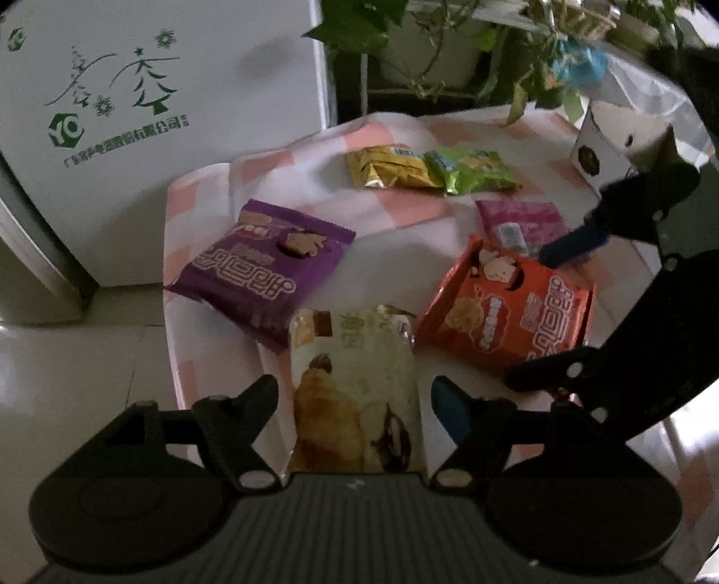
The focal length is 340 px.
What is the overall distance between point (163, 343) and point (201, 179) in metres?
0.339

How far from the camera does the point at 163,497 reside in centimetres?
4.8

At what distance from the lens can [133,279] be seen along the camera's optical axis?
0.545 metres

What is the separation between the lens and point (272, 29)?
23.0 cm

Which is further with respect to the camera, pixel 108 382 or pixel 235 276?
pixel 108 382

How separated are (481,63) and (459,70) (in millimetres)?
48

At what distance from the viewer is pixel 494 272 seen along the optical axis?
0.196 m

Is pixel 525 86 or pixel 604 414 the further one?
pixel 525 86

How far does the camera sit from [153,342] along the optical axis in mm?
526

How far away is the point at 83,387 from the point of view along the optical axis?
47.5 centimetres

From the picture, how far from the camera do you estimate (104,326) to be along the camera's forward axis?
1.772 feet

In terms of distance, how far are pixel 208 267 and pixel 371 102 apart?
533 millimetres

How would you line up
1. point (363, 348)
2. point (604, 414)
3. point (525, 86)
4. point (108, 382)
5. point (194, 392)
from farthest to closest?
point (108, 382), point (525, 86), point (194, 392), point (363, 348), point (604, 414)

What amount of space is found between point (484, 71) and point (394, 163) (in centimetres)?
44.9

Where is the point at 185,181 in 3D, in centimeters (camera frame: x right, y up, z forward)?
(-19.3, 13.8, 32.6)

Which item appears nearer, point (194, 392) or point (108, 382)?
point (194, 392)

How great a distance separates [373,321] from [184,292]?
120 millimetres

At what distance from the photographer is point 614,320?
202 millimetres

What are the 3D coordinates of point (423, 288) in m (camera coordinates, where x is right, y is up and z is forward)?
(0.045, 0.010, 0.223)

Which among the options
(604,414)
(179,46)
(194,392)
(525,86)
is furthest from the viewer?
(525,86)

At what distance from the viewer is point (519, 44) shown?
0.993 ft

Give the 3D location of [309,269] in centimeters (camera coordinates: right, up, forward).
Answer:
(-2.9, 2.1, 20.5)

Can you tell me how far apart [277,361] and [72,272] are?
62.2 centimetres
